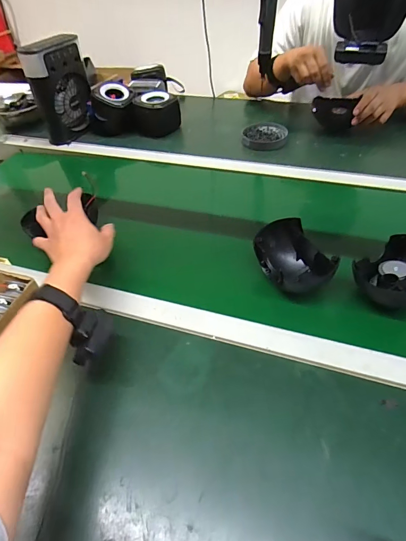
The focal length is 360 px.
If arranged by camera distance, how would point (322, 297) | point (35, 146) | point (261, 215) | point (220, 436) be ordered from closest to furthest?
point (220, 436) → point (322, 297) → point (35, 146) → point (261, 215)

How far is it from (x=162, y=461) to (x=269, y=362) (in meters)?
0.18

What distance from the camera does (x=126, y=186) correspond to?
1172mm

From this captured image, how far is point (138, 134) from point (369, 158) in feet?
2.11

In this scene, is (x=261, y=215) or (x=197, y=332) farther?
(x=261, y=215)

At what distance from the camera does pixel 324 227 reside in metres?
1.12

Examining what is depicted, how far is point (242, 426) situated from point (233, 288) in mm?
285

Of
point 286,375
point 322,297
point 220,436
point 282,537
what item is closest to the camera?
point 282,537

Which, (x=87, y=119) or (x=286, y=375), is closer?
(x=286, y=375)

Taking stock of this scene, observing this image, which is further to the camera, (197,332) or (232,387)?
(197,332)

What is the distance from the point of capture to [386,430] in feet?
1.34

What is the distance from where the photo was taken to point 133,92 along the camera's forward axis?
97.4 centimetres

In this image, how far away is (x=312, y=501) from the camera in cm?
36.1

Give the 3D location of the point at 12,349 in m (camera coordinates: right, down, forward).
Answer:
(-0.184, 0.076, 0.344)

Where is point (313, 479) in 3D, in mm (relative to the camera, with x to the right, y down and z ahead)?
(116, 220, 376)

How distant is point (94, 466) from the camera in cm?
39.3

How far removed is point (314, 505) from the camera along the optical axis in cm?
35.8

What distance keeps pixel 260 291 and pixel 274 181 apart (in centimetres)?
55.8

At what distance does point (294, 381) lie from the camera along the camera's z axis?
0.45m

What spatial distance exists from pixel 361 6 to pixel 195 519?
916 mm

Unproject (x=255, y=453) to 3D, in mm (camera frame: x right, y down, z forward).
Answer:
(59, 203, 395)

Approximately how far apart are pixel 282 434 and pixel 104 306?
30.2 centimetres

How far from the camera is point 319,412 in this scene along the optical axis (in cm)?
42.4
